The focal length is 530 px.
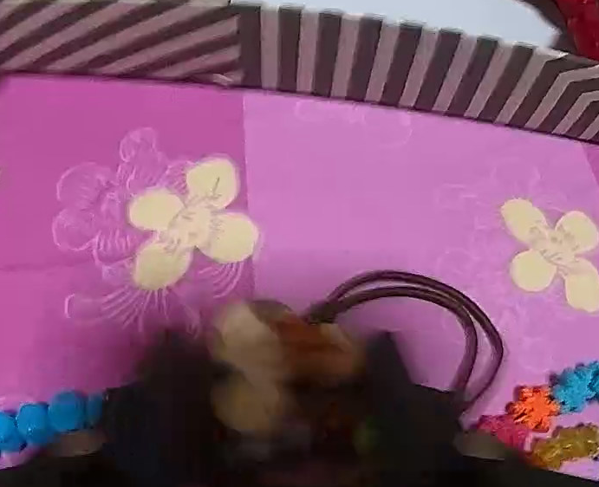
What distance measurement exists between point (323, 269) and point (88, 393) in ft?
0.23

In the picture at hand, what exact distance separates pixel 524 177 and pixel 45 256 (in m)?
0.15

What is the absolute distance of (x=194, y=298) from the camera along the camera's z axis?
0.14m

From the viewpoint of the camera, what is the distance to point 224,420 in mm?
114

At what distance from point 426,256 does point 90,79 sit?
125 mm

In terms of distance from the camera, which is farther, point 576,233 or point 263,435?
point 576,233

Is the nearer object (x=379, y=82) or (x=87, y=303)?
(x=87, y=303)

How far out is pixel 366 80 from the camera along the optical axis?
0.16 meters

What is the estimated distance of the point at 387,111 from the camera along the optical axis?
168 millimetres

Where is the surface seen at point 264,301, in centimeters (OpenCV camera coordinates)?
(-0.9, 1.4, 13.2)

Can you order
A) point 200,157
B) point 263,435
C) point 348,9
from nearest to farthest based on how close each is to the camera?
point 263,435
point 200,157
point 348,9

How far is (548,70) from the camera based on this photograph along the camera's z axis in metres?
0.14

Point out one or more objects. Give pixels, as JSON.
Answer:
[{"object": "fuzzy hair tie", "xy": [283, 347]}]

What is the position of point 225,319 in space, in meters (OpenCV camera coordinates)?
(-0.018, 0.018, 0.128)

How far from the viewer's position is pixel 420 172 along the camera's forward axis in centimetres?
15.9

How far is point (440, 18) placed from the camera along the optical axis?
19.2 cm

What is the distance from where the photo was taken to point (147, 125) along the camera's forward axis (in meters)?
0.16
